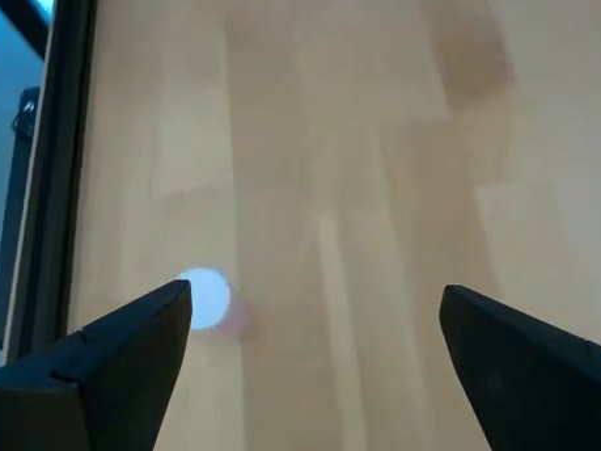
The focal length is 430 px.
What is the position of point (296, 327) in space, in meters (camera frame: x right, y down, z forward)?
(-0.003, 0.055, 0.230)

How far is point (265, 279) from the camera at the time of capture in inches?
9.44

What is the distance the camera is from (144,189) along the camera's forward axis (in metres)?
0.263

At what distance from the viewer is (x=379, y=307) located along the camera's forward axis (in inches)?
9.14

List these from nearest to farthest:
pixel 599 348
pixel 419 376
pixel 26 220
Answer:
pixel 599 348 < pixel 419 376 < pixel 26 220

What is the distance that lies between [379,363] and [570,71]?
0.227 meters

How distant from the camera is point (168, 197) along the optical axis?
0.261m

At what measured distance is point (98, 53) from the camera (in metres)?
0.306

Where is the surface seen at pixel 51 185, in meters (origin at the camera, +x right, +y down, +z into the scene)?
(-0.153, -0.024, 0.251)

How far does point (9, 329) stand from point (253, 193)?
6.11 inches

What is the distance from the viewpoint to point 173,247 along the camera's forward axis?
0.816 feet

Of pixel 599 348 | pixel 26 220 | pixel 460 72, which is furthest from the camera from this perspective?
pixel 460 72

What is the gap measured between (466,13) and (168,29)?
0.709 ft

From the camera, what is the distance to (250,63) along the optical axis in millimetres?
297

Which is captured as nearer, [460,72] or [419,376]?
[419,376]

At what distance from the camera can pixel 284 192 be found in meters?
0.259

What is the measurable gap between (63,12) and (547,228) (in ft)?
1.167

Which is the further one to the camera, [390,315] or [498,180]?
[498,180]

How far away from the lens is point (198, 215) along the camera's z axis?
0.256 m

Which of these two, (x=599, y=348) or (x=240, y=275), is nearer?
(x=599, y=348)

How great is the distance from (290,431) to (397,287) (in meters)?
0.094

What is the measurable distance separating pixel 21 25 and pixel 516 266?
403 mm

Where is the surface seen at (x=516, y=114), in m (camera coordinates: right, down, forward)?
(0.135, -0.070, 0.273)
